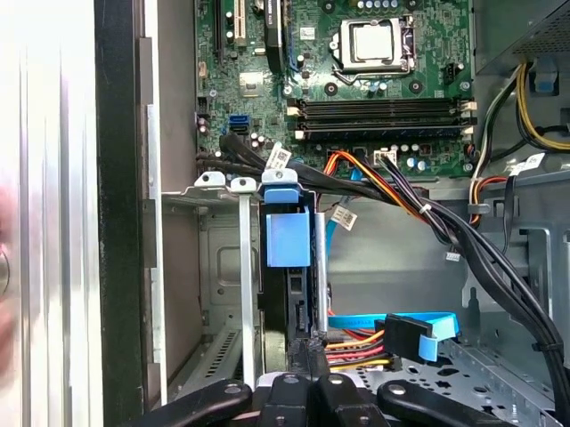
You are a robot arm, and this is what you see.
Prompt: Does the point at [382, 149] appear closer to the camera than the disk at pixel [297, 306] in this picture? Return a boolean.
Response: false

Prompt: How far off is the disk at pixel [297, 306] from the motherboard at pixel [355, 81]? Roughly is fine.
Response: 222 mm

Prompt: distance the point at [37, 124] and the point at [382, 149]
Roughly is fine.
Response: 325 mm

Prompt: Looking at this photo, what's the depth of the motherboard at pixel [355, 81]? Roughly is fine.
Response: 313 mm

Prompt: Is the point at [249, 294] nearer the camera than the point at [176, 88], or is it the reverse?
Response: the point at [249, 294]

